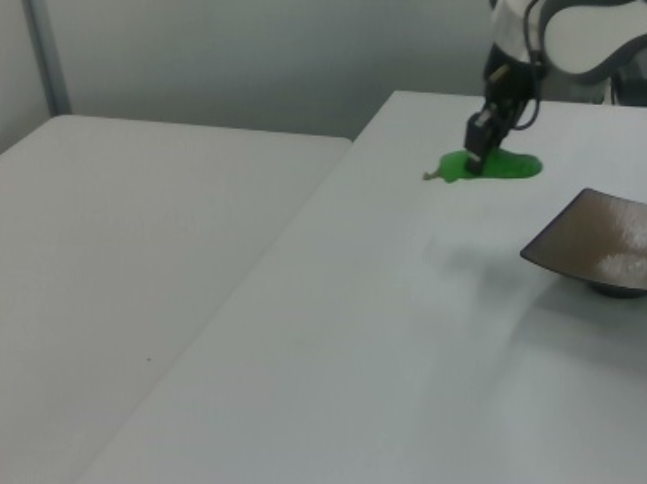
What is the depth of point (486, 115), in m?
1.26
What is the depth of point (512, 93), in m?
1.24
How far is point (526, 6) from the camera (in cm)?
115.4
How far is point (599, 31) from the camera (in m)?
1.03
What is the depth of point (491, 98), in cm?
125.2
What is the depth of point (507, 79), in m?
1.23
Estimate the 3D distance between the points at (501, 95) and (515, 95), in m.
0.02
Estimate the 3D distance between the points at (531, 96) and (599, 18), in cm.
22.4
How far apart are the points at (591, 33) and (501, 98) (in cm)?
22.0
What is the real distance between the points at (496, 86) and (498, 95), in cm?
1.0
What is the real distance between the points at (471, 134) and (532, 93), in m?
0.09
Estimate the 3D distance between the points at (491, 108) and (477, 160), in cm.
8.3
